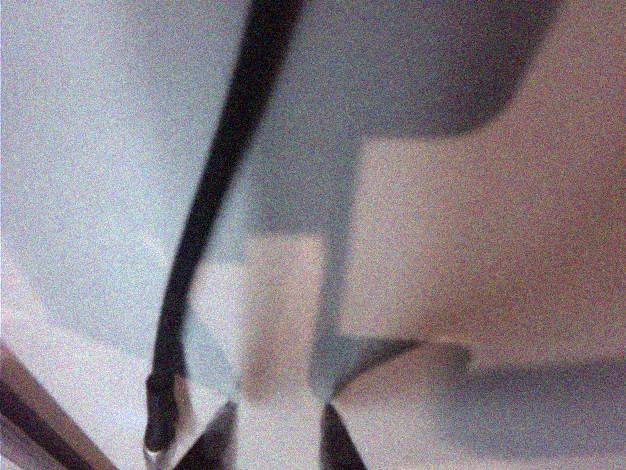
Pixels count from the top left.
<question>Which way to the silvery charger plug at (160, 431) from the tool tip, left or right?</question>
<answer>left</answer>
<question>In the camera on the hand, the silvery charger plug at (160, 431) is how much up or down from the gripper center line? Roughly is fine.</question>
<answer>down 2 centimetres</answer>
